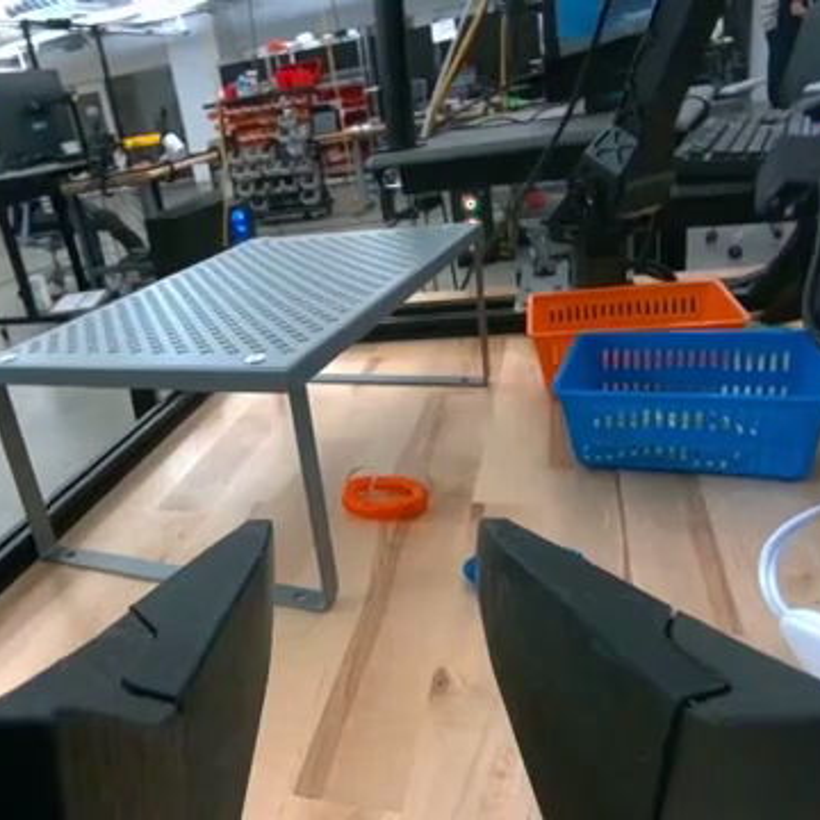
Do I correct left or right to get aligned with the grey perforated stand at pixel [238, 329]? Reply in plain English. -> Left for the grey perforated stand.
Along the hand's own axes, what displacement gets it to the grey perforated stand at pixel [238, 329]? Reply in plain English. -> It's 0.052 meters to the left, 0.039 meters down and 0.305 meters forward.
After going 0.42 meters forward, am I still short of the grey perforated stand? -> nope
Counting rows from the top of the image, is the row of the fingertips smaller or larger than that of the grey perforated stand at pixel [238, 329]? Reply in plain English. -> The row number is larger for the fingertips.
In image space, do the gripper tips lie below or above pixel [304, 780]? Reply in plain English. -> The gripper tips appear above pixel [304, 780] in the picture.
